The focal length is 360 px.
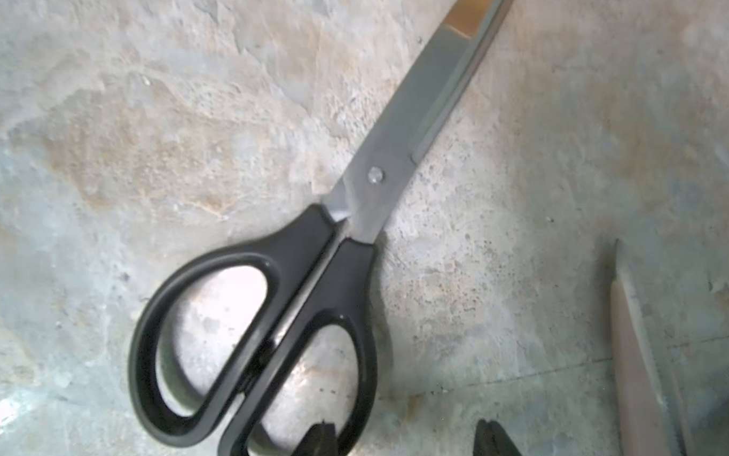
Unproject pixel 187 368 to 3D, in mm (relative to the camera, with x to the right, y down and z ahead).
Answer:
(-52, 39, 111)

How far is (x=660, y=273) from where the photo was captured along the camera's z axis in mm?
106

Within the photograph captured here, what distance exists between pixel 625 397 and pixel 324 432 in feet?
0.30

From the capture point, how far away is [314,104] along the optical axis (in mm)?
108

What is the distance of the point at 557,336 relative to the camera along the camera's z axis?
0.352 ft

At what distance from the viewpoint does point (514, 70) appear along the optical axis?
104mm

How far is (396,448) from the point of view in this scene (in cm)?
11.0

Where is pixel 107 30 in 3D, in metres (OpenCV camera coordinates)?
(-0.071, -0.051, 0.109)

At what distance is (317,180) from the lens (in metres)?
0.11

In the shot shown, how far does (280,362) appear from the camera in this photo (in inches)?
4.10

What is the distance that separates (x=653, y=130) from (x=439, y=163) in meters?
0.07

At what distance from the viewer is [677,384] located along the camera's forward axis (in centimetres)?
10.7

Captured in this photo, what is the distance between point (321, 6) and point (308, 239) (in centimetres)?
6.3

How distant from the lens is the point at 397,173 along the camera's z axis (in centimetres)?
10.7

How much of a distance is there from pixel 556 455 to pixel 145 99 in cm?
16.0

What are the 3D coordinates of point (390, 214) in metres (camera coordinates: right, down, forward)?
(0.008, -0.004, 0.108)

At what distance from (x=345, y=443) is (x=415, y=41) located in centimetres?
11.3

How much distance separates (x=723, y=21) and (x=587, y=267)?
8.1 centimetres
